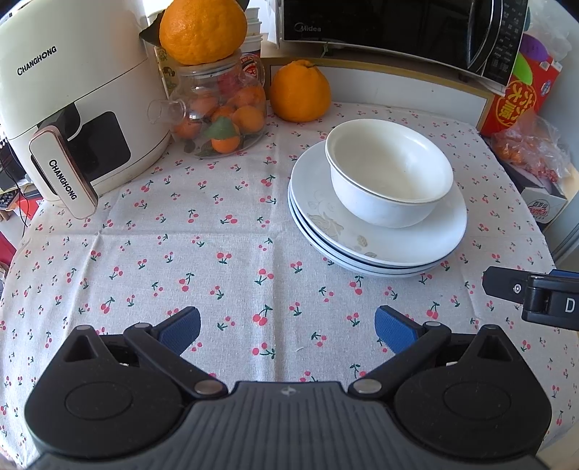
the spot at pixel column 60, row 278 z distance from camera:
22.6 cm
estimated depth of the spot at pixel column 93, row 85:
19.0 cm
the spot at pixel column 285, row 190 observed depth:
29.3 cm
